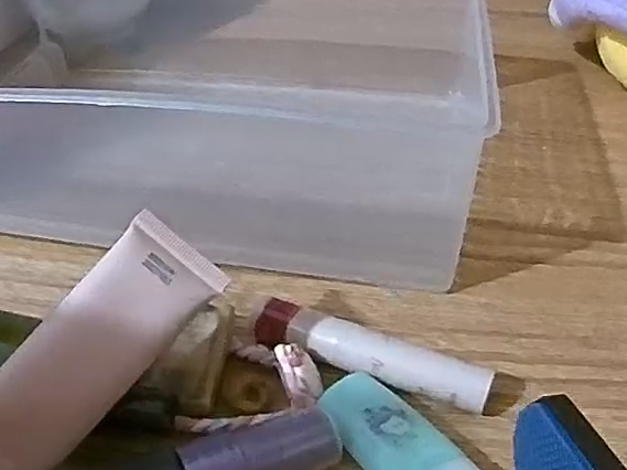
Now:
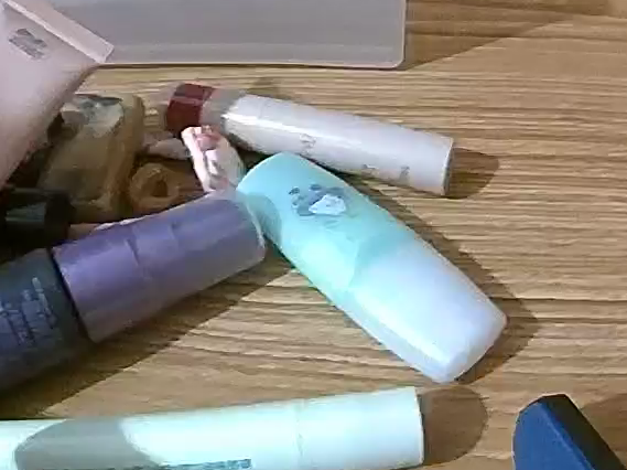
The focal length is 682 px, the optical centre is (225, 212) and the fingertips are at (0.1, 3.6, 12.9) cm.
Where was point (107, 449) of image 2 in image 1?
out of view
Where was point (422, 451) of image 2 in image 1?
out of view
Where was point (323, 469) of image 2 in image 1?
out of view
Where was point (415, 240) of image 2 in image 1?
[459, 456]
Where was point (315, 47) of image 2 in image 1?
[378, 267]
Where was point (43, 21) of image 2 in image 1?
[172, 249]
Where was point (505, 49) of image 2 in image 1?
[536, 276]
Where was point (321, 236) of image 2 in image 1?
[389, 450]
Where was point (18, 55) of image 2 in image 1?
[149, 278]
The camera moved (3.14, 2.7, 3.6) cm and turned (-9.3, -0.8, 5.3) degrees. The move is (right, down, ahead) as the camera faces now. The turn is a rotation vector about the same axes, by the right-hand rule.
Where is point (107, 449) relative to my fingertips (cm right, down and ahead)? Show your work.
In image 1: out of view, so can't triangulate
Estimated depth ≈ 12.1 cm
Right of the camera ≈ -2.2 cm
Down from the camera ≈ 4.4 cm
Offset = (right, down, depth) − fingertips = (-2.2, 4.4, 12.1) − (0.1, 3.6, 12.9) = (-2.3, 0.8, -0.8) cm
Between the fingers? maybe
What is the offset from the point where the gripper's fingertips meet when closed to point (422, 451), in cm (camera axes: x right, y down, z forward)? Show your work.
In image 1: out of view, so can't triangulate
Estimated depth ≈ 11.4 cm
Right of the camera ≈ 3.5 cm
Down from the camera ≈ 4.3 cm
Offset = (right, down, depth) − fingertips = (3.5, 4.3, 11.4) − (0.1, 3.6, 12.9) = (3.4, 0.7, -1.5) cm
Between the fingers? maybe
